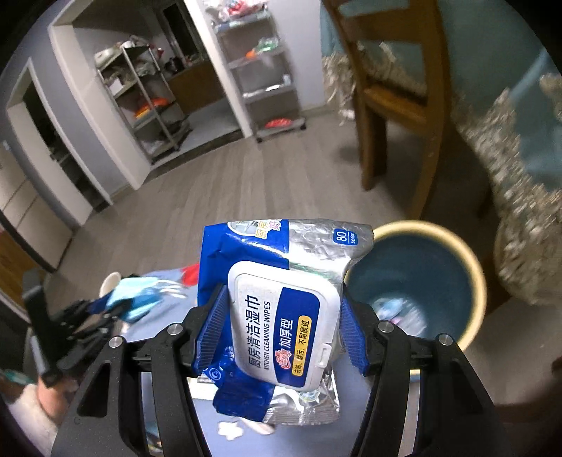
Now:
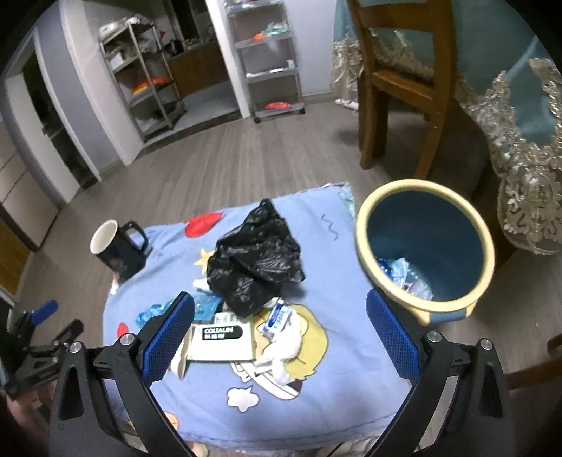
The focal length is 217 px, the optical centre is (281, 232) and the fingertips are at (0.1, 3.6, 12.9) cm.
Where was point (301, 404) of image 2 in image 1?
[279, 438]
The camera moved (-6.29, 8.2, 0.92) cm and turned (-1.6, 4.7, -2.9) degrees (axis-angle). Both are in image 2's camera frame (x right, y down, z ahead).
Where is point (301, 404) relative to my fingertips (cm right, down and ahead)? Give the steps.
In image 1: (279, 438)
Lens distortion: too large to triangulate
Estimated depth ≈ 20.3 cm
Right of the camera ≈ 2.5 cm
Down from the camera ≈ 21.1 cm
Offset = (right, down, depth) − fingertips = (2.5, 21.1, 20.3) − (0.1, 3.6, 12.9) = (2.4, 17.5, 7.4) cm
Between the fingers? no
